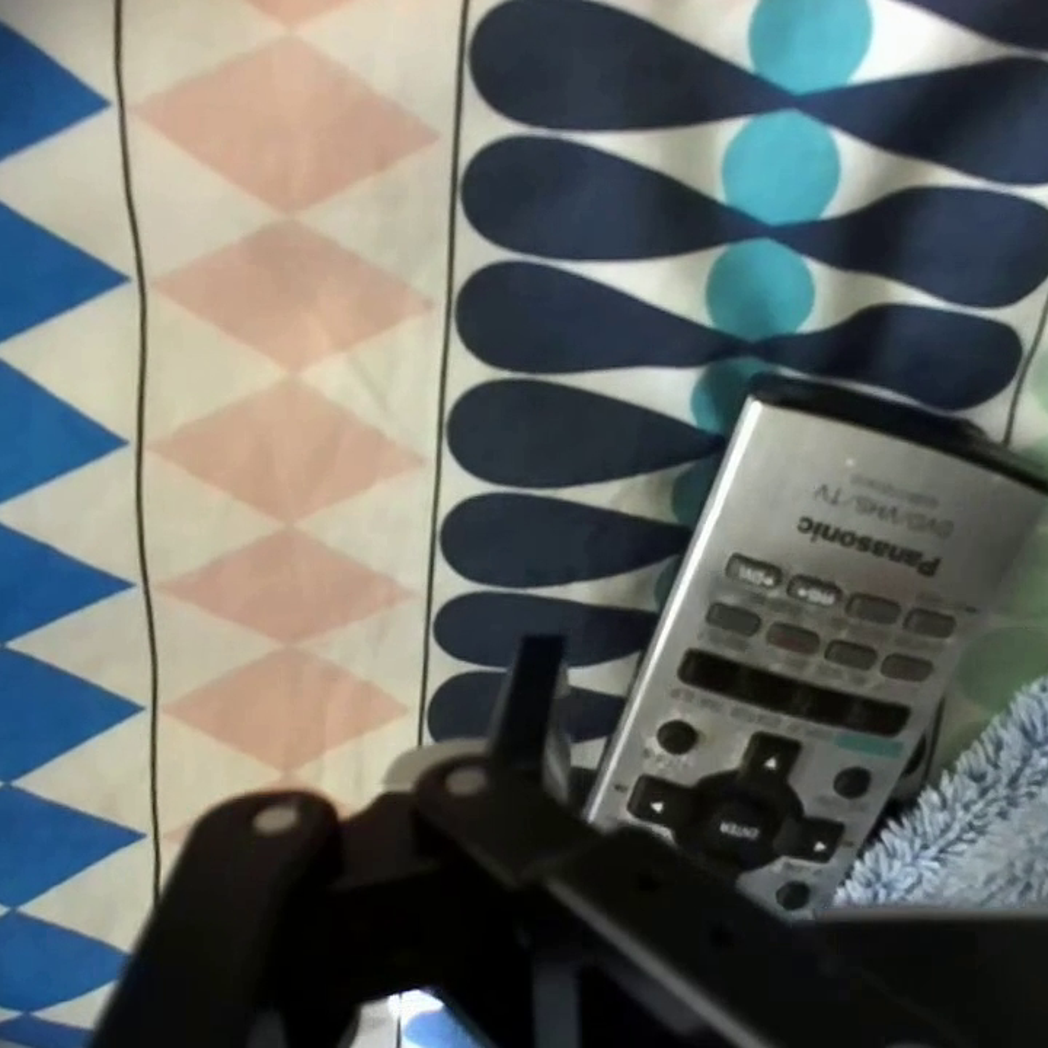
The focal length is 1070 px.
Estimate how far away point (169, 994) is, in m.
0.084
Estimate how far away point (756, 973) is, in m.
0.080
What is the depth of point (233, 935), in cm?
9.1
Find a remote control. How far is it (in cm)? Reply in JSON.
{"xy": [868, 507], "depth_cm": 16.9}
